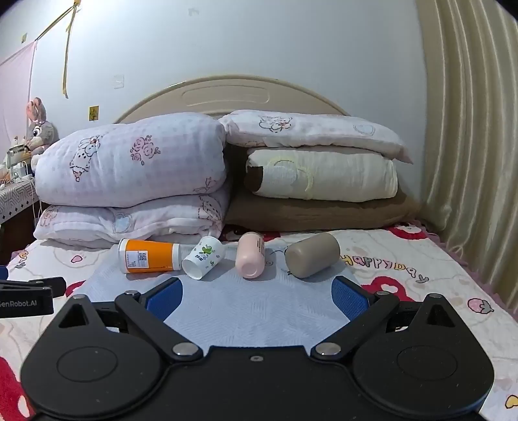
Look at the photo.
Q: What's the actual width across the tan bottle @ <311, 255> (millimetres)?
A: 72 millimetres
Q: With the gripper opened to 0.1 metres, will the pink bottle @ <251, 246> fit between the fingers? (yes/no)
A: yes
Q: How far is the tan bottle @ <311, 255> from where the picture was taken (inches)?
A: 18.6 inches
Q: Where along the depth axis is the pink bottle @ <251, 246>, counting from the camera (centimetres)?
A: 51.5 centimetres
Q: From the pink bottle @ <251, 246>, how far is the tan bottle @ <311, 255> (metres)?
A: 0.130 metres
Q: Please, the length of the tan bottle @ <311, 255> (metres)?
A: 0.122 metres
